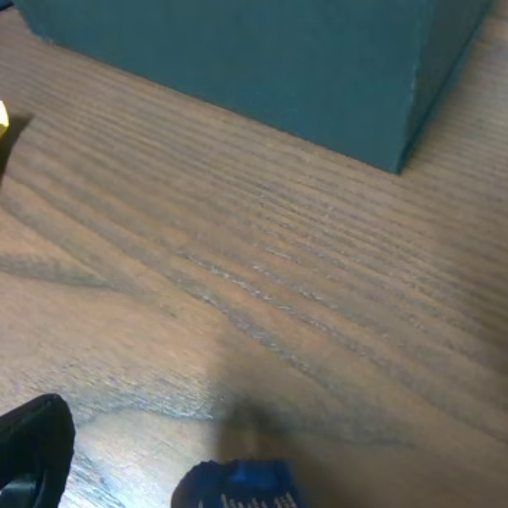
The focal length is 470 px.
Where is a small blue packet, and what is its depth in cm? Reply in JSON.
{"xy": [238, 488], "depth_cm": 11.9}
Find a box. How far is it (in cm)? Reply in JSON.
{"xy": [334, 69], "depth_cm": 15.4}
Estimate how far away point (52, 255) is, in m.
0.178
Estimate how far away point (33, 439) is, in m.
0.083
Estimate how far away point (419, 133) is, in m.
0.195
